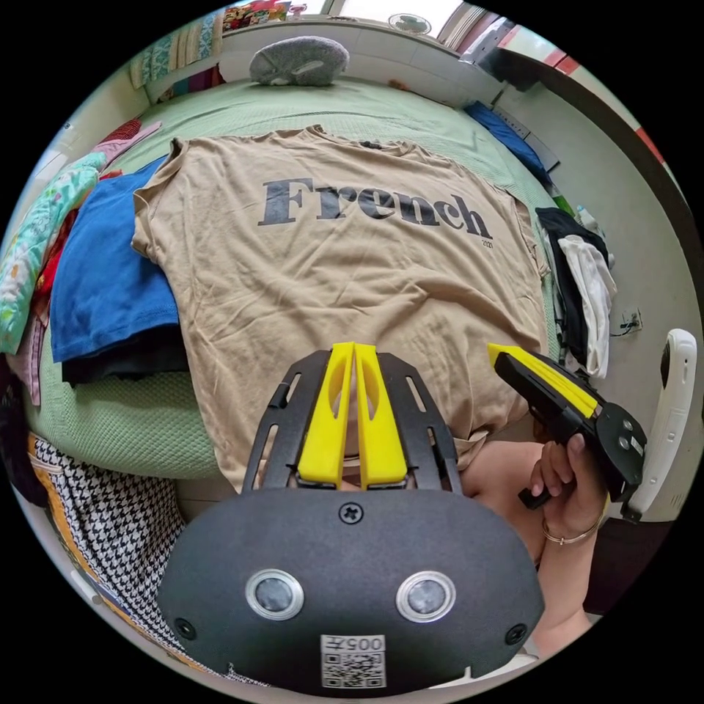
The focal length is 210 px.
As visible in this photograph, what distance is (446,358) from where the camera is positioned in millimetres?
234

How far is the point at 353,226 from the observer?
0.791 feet

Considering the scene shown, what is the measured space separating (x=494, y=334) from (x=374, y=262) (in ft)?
0.648

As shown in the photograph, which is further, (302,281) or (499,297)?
(499,297)

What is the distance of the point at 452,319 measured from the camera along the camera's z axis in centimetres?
24.1

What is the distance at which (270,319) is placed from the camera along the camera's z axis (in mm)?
203

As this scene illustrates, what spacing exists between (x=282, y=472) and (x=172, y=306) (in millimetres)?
186

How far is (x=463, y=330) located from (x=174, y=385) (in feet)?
1.173

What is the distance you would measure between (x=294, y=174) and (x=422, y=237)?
0.711 ft

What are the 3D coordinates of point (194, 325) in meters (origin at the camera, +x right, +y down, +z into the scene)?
(-0.152, -0.028, 0.159)

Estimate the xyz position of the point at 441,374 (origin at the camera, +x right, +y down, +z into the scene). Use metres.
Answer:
(0.102, 0.022, 0.232)

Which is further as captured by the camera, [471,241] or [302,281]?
[471,241]

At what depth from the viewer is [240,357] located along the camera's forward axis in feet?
0.638

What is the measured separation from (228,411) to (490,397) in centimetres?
33.2

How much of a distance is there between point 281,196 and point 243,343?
0.209 metres

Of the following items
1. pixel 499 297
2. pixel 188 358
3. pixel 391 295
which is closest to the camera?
pixel 188 358

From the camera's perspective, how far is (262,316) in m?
0.202

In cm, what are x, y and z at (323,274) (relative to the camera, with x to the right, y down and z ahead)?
(-3.6, -9.3, 22.5)

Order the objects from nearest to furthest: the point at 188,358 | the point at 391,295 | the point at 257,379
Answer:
the point at 188,358, the point at 257,379, the point at 391,295

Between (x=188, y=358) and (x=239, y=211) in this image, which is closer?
(x=188, y=358)

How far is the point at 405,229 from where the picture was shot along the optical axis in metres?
0.257

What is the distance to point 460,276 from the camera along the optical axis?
0.262 meters

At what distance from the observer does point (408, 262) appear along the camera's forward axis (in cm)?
25.2
